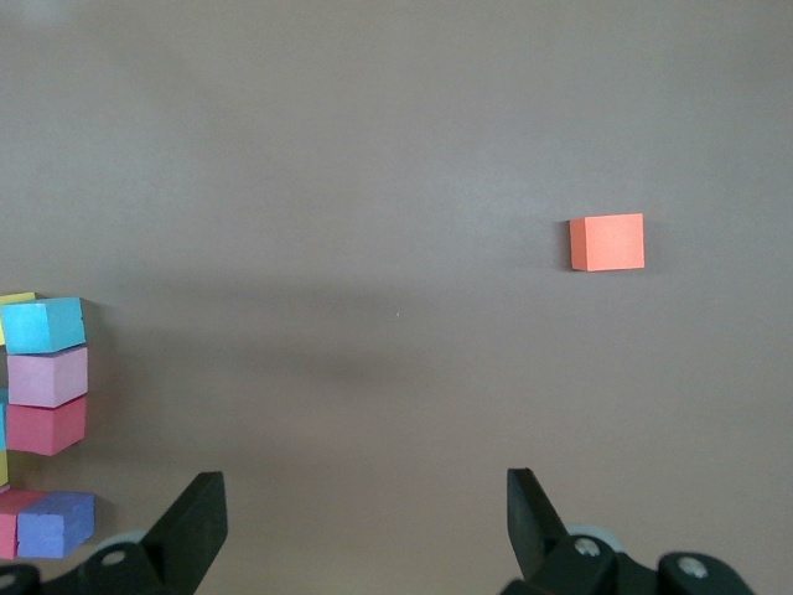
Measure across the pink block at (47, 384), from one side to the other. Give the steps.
True size ≈ 6.5 cm
Edge pixels: (46, 355), (49, 407)
Apparent size = √((49 − 46)² + (407 − 355)²) = 52 px
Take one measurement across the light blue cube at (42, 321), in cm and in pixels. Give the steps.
True size ≈ 6.3 cm
Edge pixels: (39, 301), (47, 352)
Apparent size = √((47 − 39)² + (352 − 301)²) = 52 px
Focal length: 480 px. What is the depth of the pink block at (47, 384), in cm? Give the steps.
Depth = focal length × true size ÷ apparent size = 480 × 6.5 ÷ 52 = 60.0 cm
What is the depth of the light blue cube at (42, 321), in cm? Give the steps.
Depth = focal length × true size ÷ apparent size = 480 × 6.3 ÷ 52 = 58.2 cm
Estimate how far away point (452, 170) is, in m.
0.578
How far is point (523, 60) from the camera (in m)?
0.557
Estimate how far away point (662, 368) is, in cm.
58.8
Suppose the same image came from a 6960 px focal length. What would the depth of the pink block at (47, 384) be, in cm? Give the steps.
Depth = focal length × true size ÷ apparent size = 6960 × 6.5 ÷ 52 = 870.0 cm
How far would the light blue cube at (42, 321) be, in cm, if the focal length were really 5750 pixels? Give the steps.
Depth = focal length × true size ÷ apparent size = 5750 × 6.3 ÷ 52 = 696.6 cm
